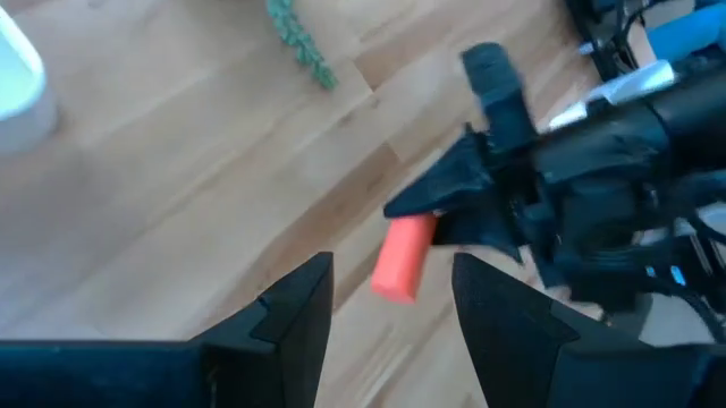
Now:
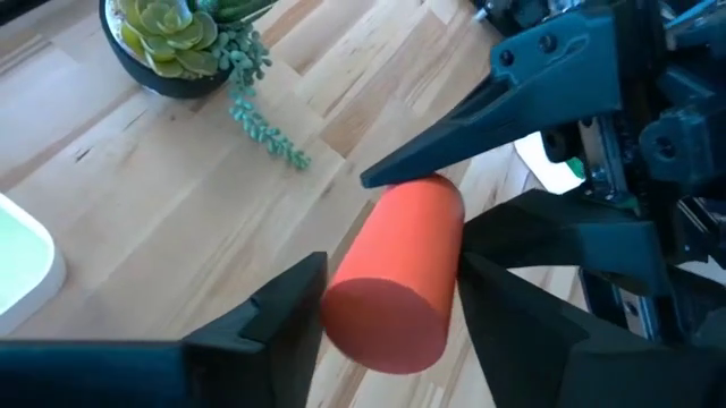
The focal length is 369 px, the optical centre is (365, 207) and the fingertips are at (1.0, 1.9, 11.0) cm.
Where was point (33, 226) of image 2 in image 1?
[24, 49]
